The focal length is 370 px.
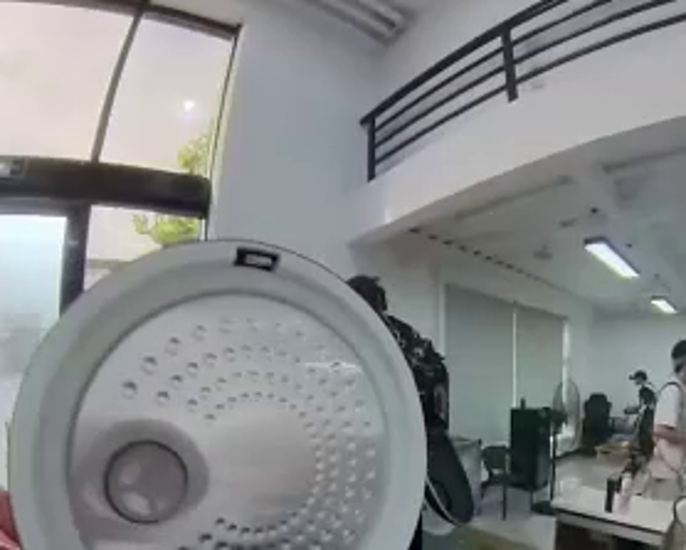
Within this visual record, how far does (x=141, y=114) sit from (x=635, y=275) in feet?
15.614

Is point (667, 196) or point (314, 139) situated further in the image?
point (314, 139)

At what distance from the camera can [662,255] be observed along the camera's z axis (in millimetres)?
3314

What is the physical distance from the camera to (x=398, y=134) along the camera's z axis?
3.476 m

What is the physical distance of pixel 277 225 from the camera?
322.2 centimetres

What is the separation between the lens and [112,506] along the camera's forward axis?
156mm

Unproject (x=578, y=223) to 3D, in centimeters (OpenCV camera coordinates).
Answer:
(210.8, -60.7, 314.3)

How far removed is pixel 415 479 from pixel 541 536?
10.434ft

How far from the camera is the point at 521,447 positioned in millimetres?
3740

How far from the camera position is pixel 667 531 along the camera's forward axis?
0.966 meters

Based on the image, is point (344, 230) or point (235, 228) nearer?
point (235, 228)

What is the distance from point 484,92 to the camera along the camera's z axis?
2704 millimetres

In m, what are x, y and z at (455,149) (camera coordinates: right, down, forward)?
(0.722, -0.883, 2.559)

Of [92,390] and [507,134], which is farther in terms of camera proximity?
[507,134]

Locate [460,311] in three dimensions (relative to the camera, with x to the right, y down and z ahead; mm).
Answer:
(1359, 390, 4273)

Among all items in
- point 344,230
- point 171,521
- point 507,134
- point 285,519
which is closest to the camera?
point 171,521

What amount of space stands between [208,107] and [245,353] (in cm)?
373.5

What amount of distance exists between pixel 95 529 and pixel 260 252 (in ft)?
0.571

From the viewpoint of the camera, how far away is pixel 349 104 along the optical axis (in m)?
3.889

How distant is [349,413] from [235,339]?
0.094m

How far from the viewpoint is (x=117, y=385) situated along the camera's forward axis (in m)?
0.178

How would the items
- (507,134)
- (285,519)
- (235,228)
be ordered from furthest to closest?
(235,228), (507,134), (285,519)

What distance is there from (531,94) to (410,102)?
58.10 inches
